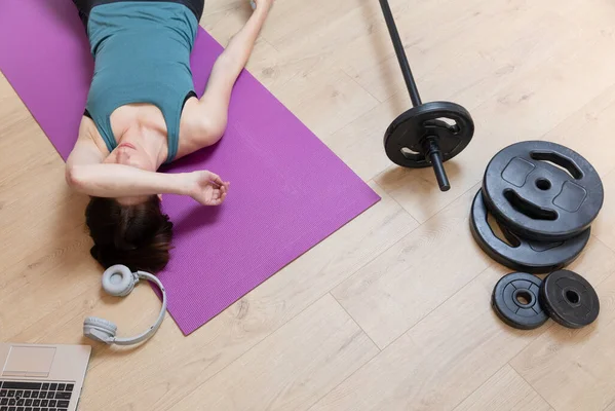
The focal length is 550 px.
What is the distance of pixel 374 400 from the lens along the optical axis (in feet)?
3.53

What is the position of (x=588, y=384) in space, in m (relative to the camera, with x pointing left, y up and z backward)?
(-0.55, -0.35, -1.07)

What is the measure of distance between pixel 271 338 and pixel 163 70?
28.0 inches

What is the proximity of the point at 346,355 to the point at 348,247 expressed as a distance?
248 mm

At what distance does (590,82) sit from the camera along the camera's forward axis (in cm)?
151

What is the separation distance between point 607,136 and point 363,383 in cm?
89

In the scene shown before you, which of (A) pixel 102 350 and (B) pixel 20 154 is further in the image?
(B) pixel 20 154

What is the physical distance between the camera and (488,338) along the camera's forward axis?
1131 mm

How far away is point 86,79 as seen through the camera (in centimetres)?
154

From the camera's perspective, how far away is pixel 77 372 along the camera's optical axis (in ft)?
3.63

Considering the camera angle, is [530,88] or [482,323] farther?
[530,88]

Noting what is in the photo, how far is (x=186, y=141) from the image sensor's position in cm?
135

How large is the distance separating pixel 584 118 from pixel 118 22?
4.12ft

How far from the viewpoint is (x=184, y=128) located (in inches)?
52.8

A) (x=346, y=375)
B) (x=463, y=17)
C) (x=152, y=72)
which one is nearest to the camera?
(x=346, y=375)

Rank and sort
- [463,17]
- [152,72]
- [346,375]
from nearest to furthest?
[346,375], [152,72], [463,17]

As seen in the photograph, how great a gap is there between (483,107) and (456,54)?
205mm

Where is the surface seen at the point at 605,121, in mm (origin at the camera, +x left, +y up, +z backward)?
(-772, 217, -1434)

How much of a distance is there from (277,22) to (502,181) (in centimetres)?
85

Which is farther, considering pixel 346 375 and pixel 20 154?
pixel 20 154

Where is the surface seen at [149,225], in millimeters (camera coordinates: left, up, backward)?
(337, -43, -1178)

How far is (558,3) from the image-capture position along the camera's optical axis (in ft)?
5.57

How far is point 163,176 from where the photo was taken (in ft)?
3.98
